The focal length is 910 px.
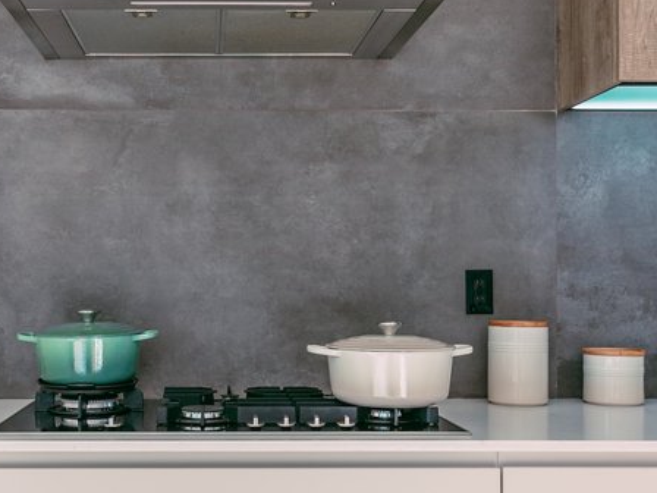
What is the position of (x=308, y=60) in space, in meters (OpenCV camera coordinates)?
(-0.05, -0.47, 2.35)

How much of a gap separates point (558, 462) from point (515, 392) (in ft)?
1.49

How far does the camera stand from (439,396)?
1901mm

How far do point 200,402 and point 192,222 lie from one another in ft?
1.88

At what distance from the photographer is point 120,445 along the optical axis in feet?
5.41

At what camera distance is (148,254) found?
7.53 feet

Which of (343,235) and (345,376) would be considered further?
(343,235)

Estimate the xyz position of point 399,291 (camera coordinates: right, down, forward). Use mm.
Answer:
(180, 116, 2365)

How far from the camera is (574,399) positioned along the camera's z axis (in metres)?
2.34

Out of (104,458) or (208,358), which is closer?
(104,458)

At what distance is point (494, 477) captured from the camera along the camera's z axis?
67.5 inches

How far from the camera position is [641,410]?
2163mm

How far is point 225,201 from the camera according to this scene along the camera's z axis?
2.33 m

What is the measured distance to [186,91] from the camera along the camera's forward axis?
7.61 feet

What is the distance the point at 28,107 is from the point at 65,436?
976mm

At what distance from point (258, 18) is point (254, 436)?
900 millimetres

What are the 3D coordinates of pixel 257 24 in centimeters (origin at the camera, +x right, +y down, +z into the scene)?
(-16, -49, 203)

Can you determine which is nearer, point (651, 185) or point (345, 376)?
point (345, 376)

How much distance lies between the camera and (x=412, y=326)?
2.37 m

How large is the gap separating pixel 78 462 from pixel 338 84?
3.91 ft

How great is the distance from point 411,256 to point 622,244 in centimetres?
55
